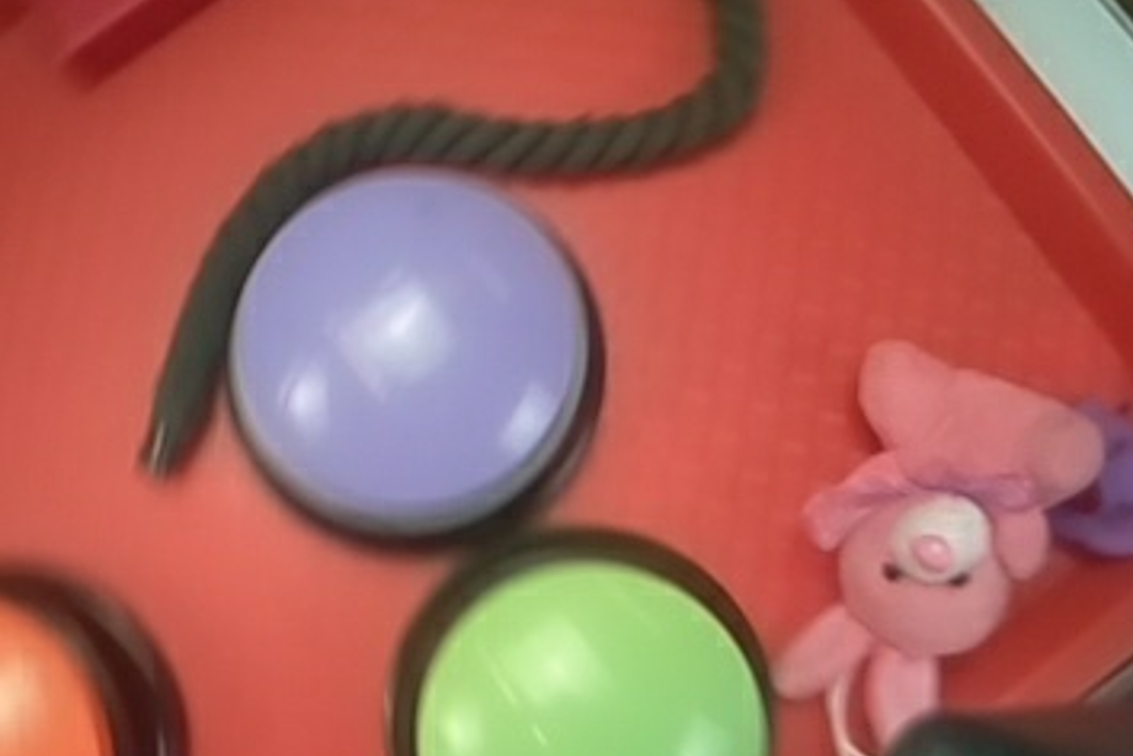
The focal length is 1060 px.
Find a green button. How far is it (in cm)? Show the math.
Position in the image: (593, 715)
Endpoints: (414, 733), (769, 733)
Size in the image = 769 − 414 = 355 px
Physical size ≈ 7.3 cm
Depth = focal length × physical size / size in the image = 1060 × 7.3 / 355 = 21.8 cm
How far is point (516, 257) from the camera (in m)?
0.222
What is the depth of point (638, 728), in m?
0.214
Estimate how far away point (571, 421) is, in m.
0.229
